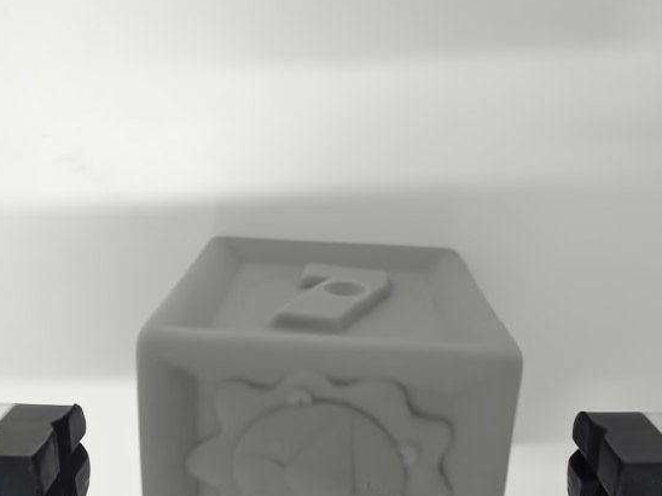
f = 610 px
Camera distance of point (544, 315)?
Roughly 140 millimetres.
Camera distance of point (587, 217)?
Roughly 133 millimetres.
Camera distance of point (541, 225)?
Roughly 134 millimetres.
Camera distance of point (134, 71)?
Roughly 128 millimetres.
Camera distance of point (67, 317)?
Roughly 143 millimetres.
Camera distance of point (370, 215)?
Roughly 135 millimetres.
